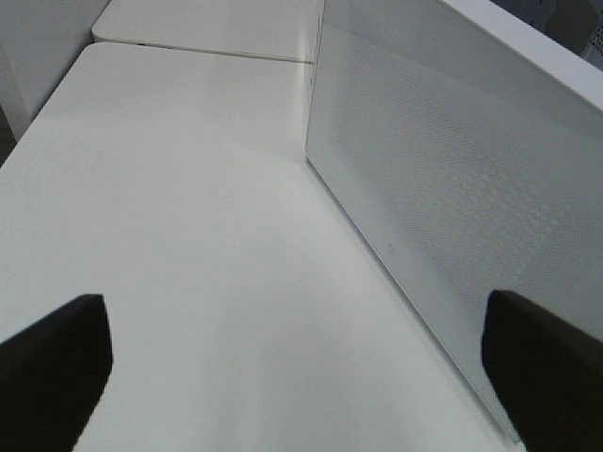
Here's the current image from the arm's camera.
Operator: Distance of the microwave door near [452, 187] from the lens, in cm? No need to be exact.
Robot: Looks like 33 cm.
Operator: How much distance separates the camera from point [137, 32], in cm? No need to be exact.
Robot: I'd estimate 71 cm.
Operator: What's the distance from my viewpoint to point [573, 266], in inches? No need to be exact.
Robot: The camera is 10 in from point [573, 266].
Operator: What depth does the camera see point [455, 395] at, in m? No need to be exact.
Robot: It's 0.37 m away.
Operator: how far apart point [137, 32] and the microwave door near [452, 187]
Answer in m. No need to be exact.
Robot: 0.57 m or so.
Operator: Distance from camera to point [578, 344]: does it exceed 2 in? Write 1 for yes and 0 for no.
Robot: 1
